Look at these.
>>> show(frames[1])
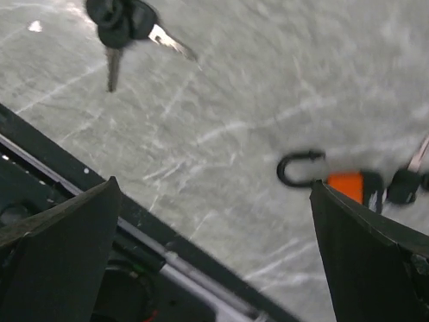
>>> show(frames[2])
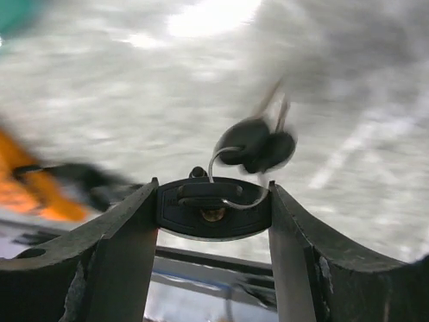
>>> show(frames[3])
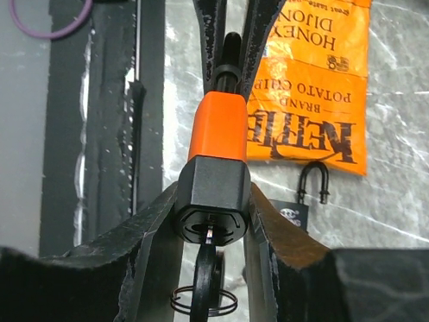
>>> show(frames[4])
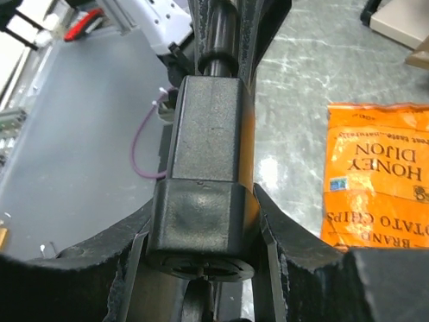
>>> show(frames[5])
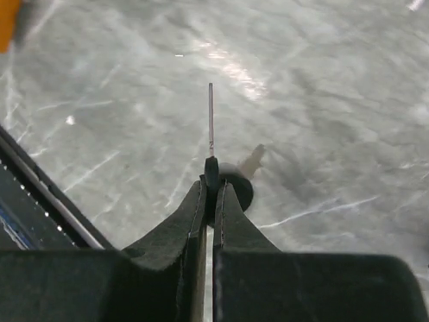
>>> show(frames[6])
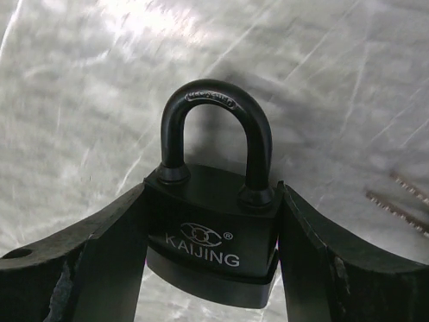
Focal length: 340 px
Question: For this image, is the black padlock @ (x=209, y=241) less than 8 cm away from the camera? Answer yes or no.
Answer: No

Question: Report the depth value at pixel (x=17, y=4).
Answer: Roughly 13.4 cm

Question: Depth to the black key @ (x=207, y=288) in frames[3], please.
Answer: Roughly 9.8 cm

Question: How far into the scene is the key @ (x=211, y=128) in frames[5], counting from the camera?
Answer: Roughly 22.2 cm

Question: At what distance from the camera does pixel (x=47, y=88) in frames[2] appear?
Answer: Roughly 26.0 cm

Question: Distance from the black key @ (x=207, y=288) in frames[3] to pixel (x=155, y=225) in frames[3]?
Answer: Roughly 2.4 cm

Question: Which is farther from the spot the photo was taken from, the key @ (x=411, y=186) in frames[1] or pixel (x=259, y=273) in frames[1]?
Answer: Pixel (x=259, y=273) in frames[1]

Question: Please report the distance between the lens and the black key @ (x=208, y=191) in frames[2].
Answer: Roughly 12.9 cm

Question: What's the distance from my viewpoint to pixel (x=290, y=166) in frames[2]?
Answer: Roughly 22.4 cm

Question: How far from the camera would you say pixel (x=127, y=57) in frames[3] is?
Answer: Roughly 46.5 cm

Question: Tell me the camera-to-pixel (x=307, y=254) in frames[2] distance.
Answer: Roughly 7.3 cm

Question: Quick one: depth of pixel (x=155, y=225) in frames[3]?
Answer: Roughly 9.5 cm

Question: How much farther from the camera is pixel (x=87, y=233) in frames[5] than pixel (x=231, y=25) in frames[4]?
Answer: 21.1 cm

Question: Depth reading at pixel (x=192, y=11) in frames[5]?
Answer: Roughly 21.0 cm

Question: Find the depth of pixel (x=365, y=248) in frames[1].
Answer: Roughly 9.1 cm

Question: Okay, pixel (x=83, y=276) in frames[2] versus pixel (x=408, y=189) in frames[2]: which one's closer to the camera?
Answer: Pixel (x=83, y=276) in frames[2]

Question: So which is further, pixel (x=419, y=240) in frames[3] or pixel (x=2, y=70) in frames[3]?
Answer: Pixel (x=2, y=70) in frames[3]

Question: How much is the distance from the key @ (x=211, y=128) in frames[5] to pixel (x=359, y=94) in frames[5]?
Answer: Roughly 9.3 cm

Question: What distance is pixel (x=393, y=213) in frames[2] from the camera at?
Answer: Roughly 22.0 cm

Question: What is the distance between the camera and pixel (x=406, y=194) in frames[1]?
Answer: Roughly 27.2 cm

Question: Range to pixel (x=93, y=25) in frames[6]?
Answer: Roughly 13.0 cm

